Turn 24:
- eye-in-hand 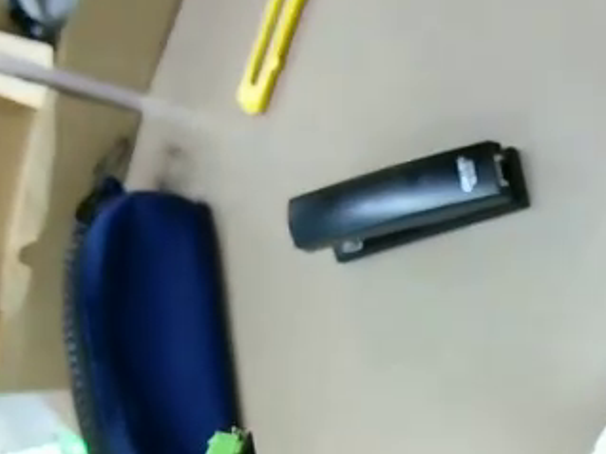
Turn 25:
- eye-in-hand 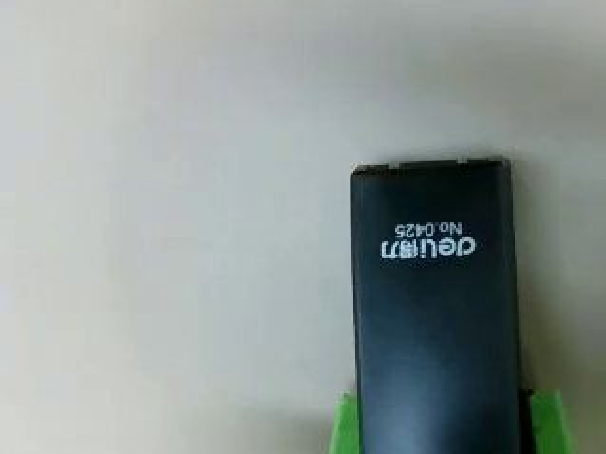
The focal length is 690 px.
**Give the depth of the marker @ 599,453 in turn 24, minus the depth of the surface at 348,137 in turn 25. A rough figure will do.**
0.13 meters

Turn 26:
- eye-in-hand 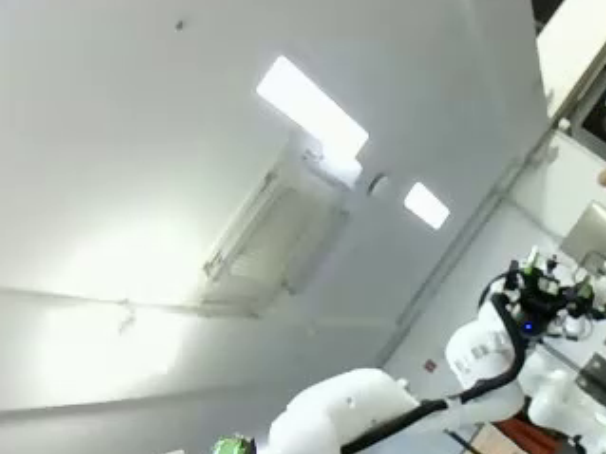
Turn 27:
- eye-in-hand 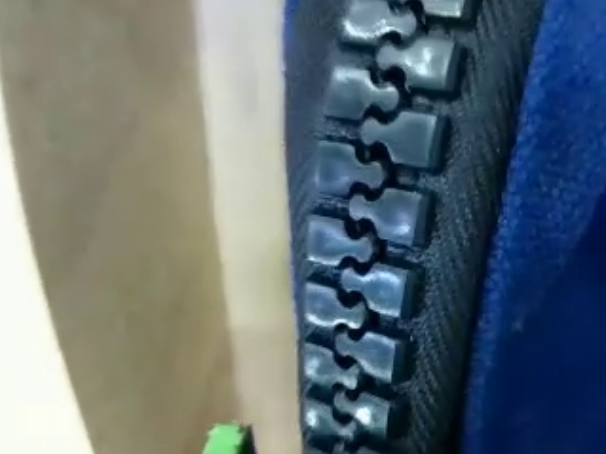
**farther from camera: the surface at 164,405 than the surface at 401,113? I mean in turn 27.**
yep

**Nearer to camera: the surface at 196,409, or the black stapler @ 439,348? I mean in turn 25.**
the black stapler @ 439,348

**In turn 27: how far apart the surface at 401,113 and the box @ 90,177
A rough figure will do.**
approximately 0.10 meters

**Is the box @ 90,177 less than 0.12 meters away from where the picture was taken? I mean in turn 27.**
nope

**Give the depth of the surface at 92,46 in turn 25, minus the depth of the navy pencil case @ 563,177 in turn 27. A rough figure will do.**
0.09 meters

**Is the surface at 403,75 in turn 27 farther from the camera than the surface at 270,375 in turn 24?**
nope

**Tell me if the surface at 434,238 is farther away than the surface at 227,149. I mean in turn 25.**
nope

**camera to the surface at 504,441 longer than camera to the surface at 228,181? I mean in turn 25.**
nope

